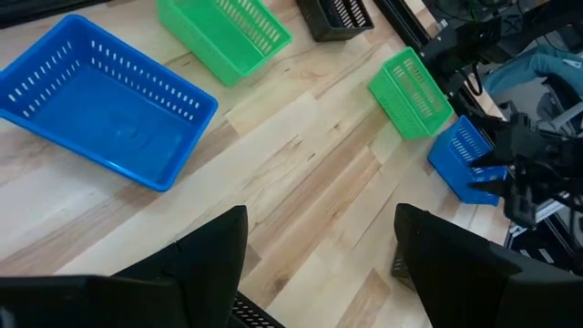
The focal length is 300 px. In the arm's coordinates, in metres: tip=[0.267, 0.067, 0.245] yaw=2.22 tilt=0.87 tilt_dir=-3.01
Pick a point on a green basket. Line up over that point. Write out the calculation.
Green basket: pixel (230, 30)
Spot straight below the gripper: (184, 261)
Offset right in the picture: about 0.019 m
Offset up in the picture: about 0.326 m
Picture right, in the arm's axes = (cos(yaw), sin(yaw)) = (cos(2.22), sin(2.22)) = (-0.605, 0.797)
Picture up, in the arm's axes = (-sin(yaw), cos(yaw)) = (-0.797, -0.605)
Move = offset right * picture right + offset up * picture up = 0.019 * (-0.605, 0.797) + 0.326 * (-0.797, -0.605) = (-0.271, -0.182) m
Goal = tip + move = (0.267, 0.067) + (-0.271, -0.182) = (-0.004, -0.115) m
Length of the move = sqrt((-0.271)^2 + (-0.182)^2) = 0.326 m
Lined up already (within 0.02 m)? 0.326 >= 0.02, so no
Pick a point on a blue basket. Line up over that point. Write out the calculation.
Blue basket: pixel (89, 95)
Spot straight below the gripper: (184, 261)
Offset right in the picture: about -0.123 m
Offset up in the picture: about 0.166 m
Picture right, in the arm's axes = (cos(yaw), sin(yaw)) = (cos(2.22), sin(2.22)) = (-0.605, 0.797)
Picture up, in the arm's axes = (-sin(yaw), cos(yaw)) = (-0.797, -0.605)
Move = offset right * picture right + offset up * picture up = -0.123 * (-0.605, 0.797) + 0.166 * (-0.797, -0.605) = (-0.058, -0.198) m
Goal = tip + move = (0.267, 0.067) + (-0.058, -0.198) = (0.209, -0.131) m
Length of the move = sqrt((-0.058)^2 + (-0.198)^2) = 0.206 m
Lined up already (within 0.02 m)? 0.206 >= 0.02, so no
